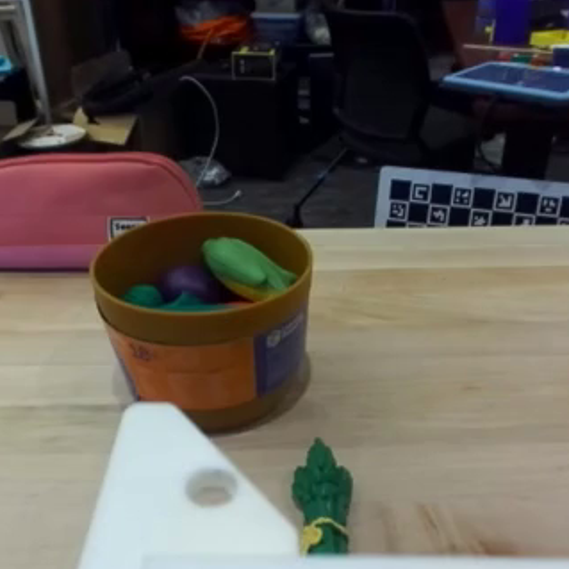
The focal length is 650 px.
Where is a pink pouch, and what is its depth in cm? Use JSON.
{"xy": [68, 211], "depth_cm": 58.2}
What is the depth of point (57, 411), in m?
0.45
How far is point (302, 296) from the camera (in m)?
0.40
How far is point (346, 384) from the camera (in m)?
0.47
